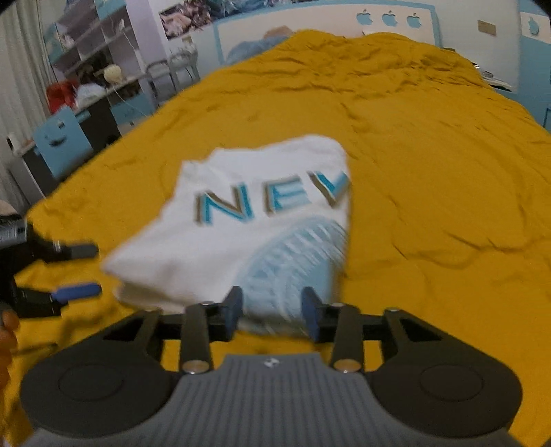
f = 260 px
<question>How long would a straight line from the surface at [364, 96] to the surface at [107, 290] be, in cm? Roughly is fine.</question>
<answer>77</answer>
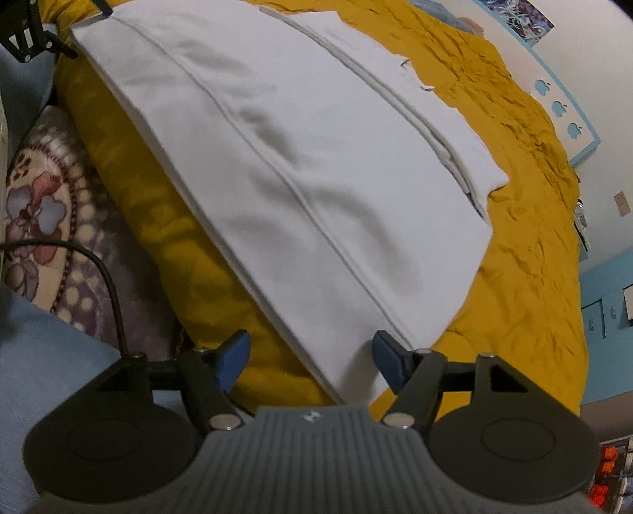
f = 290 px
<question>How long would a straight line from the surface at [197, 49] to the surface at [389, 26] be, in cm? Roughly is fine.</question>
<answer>90</answer>
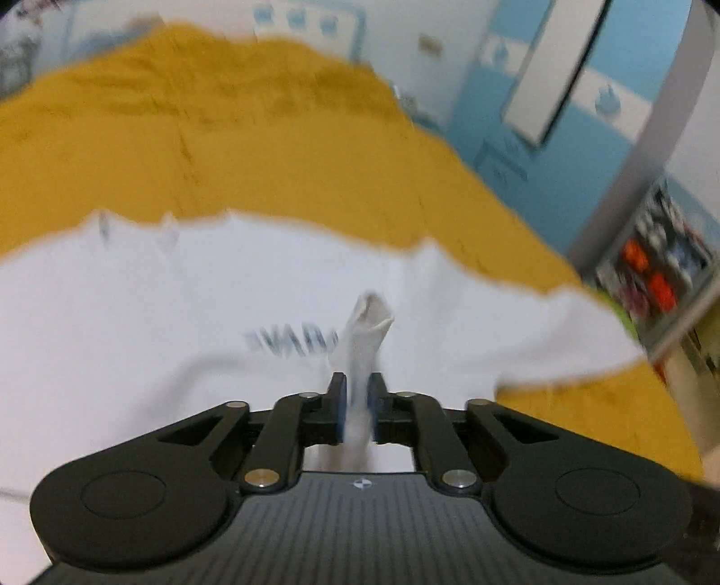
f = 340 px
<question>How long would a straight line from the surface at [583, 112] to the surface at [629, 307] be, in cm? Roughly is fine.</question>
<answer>98</answer>
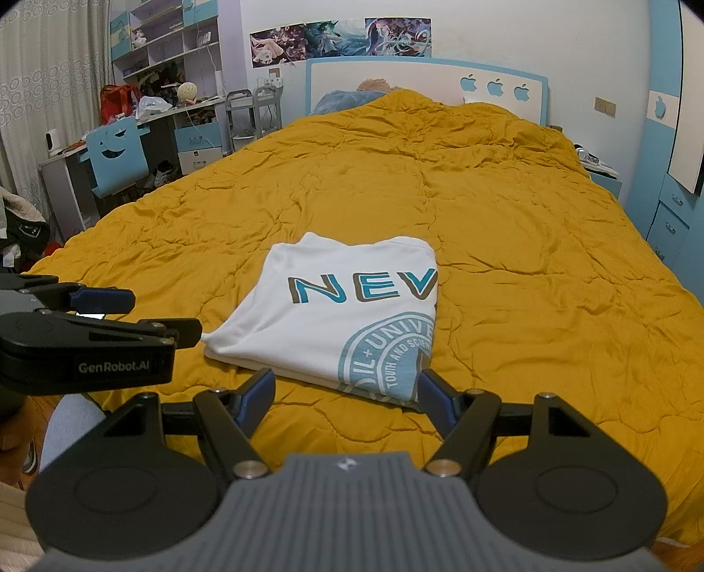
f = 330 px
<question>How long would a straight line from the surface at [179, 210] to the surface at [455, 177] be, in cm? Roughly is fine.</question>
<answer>76</answer>
